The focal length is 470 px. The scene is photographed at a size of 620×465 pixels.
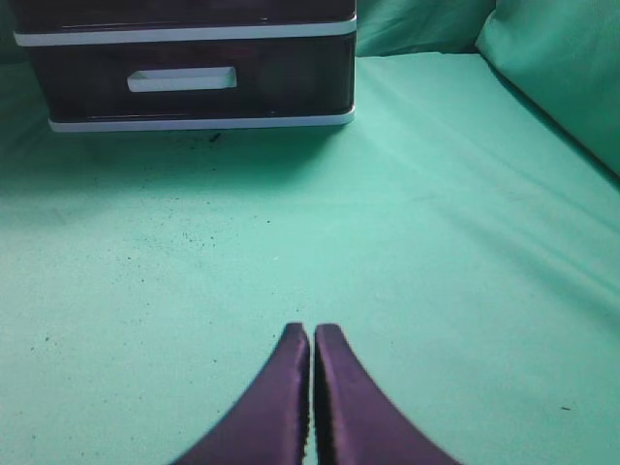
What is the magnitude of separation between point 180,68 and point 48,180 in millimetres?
162

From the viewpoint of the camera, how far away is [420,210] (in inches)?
14.59

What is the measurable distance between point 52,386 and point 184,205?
170mm

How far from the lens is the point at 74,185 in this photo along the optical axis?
1.423 feet

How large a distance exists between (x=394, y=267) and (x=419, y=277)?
1.8cm

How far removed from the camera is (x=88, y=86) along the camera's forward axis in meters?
0.49

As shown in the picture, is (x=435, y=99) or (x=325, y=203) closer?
(x=325, y=203)

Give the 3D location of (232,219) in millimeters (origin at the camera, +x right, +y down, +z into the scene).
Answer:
(-64, 4, 377)

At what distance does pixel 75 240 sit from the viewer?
0.37 metres

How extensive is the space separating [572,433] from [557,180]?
0.22 metres

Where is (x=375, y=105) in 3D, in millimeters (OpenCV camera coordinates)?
(69, -120, 521)

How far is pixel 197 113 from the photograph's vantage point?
49.7cm

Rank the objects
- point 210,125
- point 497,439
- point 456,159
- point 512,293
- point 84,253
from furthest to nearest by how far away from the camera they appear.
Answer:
point 210,125 > point 456,159 > point 84,253 > point 512,293 > point 497,439

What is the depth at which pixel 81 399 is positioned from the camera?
10.22 inches

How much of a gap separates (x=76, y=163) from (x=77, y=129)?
0.07m

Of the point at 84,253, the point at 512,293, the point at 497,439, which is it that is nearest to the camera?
the point at 497,439

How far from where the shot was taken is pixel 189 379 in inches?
10.42

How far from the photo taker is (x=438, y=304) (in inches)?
11.62

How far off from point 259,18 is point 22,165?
271 mm

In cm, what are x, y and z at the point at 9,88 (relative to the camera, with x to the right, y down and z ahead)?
(-39.9, -16.7, 63.2)

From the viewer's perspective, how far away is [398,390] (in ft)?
0.83

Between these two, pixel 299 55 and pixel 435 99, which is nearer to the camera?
pixel 299 55

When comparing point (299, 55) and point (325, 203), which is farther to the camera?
point (299, 55)
